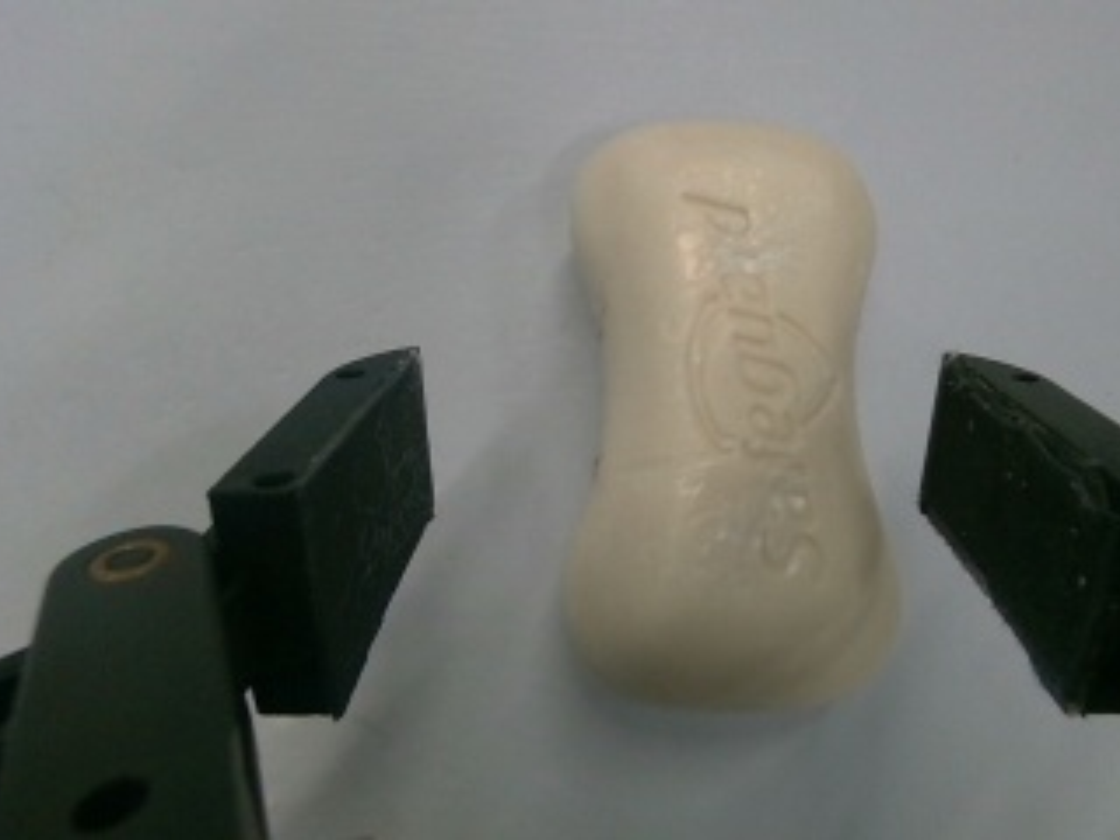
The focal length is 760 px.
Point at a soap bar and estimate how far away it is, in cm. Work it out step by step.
Pixel: (726, 411)
Opposite edges: (729, 124), (729, 708)
Span in pixels = 708 - 124 = 584 px
True span: about 8.8 cm
Distance = focal length * true span / span in pixels = 760 * 8.8 / 584 = 11.5 cm
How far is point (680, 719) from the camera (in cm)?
12.8
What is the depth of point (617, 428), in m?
0.11
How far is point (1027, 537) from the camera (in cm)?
8.5
